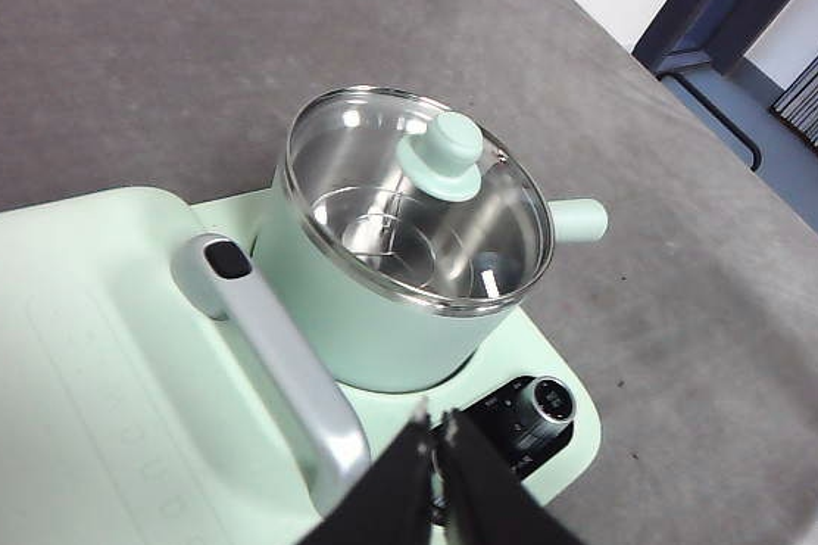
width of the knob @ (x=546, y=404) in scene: 3.5 cm
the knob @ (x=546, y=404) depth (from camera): 39.8 cm
